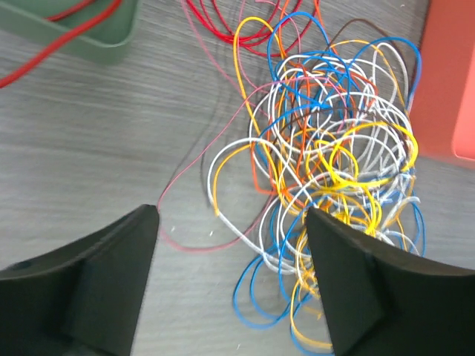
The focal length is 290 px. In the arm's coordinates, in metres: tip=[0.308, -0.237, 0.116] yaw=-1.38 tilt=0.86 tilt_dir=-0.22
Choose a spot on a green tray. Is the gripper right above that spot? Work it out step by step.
Green tray: pixel (102, 44)
Going straight down, the gripper lands at: (181, 189)
Gap right in the image ≈ -0.056 m
Gap up in the image ≈ 0.087 m
Image right, in the arm's axes = (cos(yaw), sin(yaw)) = (cos(-1.38), sin(-1.38)) = (0.190, -0.982)
Image up, in the arm's axes = (-sin(yaw), cos(yaw)) = (0.982, 0.190)
Move = gap right × image right + gap up × image up = -0.056 × (0.190, -0.982) + 0.087 × (0.982, 0.190) = (0.075, 0.072) m
New position = tip + move = (0.308, -0.237) + (0.075, 0.072) = (0.383, -0.165) m
Distance to move = √(0.075² + 0.072²) = 0.104 m
Lined up (within 0.02 m)? 0.104 ≥ 0.02, so no
